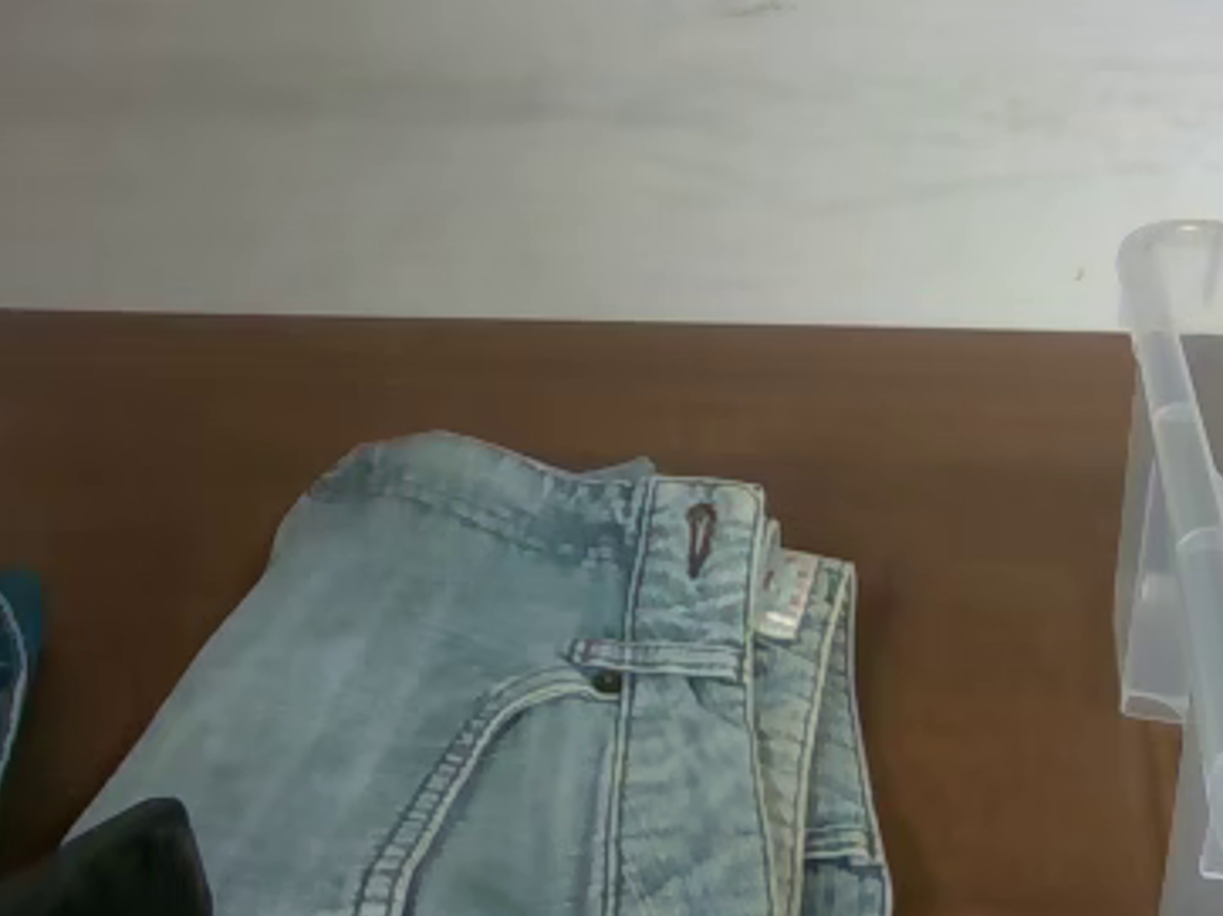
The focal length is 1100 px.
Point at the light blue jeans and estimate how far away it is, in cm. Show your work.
Position in the image: (498, 745)
Endpoints: (136, 750), (859, 750)
Size in pixels = 859 - 136 = 723 px
Real size: about 19.6 cm
Distance = focal length * real size / size in pixels = 1100 * 19.6 / 723 = 29.8 cm
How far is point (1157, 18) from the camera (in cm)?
54.1
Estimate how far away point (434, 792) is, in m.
0.28
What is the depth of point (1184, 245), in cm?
35.5
